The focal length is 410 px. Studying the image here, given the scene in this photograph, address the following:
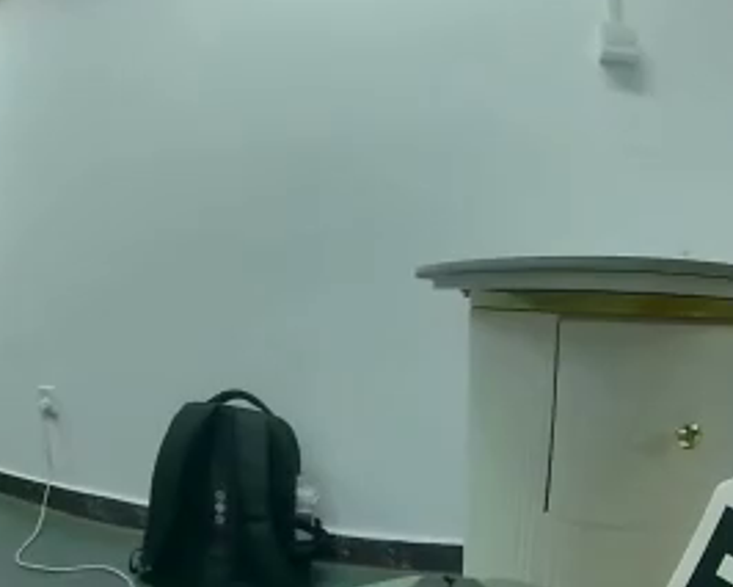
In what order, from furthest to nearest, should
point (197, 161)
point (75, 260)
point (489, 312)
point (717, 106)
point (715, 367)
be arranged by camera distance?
point (75, 260) > point (197, 161) > point (717, 106) > point (489, 312) > point (715, 367)

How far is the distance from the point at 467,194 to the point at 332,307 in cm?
40.1

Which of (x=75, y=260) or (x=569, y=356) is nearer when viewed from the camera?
(x=569, y=356)

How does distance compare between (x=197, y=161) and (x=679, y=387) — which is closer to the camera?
(x=679, y=387)

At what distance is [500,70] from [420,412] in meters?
0.818

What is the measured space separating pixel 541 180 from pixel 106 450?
147.2cm

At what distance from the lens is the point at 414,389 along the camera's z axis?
0.931 metres

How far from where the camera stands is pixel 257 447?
2.619 ft

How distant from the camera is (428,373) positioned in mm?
923

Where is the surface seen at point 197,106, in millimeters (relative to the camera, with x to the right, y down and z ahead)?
(-465, -511, 1111)

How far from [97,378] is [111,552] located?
52.8 centimetres

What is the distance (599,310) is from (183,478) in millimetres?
859

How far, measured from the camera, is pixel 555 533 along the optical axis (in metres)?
0.377

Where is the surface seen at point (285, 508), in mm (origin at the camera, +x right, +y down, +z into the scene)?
(-186, 444, 809)

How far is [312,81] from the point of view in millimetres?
1017

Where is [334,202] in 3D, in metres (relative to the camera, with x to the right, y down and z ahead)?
(-0.075, -0.212, 0.991)

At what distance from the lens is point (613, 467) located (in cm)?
34.3

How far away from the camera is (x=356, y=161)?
979 mm

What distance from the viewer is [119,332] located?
117.8 cm

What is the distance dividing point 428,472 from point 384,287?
17.78 inches

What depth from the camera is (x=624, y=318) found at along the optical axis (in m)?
0.349

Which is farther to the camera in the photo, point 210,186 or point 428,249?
point 210,186

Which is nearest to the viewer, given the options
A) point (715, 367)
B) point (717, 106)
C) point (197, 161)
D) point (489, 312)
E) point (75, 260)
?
point (715, 367)
